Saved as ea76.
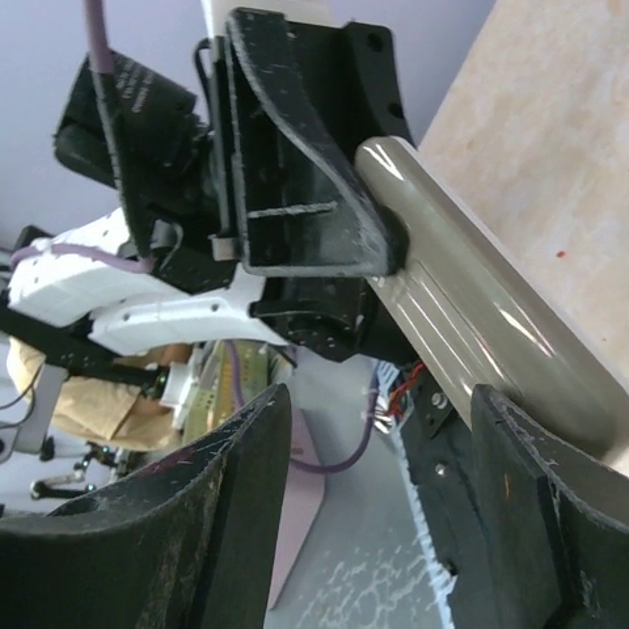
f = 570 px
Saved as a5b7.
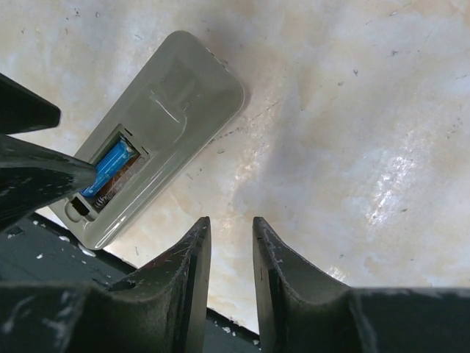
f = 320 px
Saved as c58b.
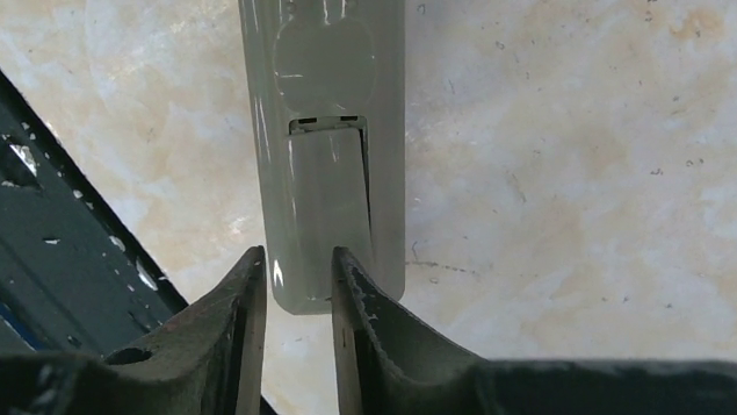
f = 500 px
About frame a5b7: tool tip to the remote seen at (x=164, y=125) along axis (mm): 43
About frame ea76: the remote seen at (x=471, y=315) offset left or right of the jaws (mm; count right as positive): 24
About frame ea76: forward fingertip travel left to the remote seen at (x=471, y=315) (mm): 20
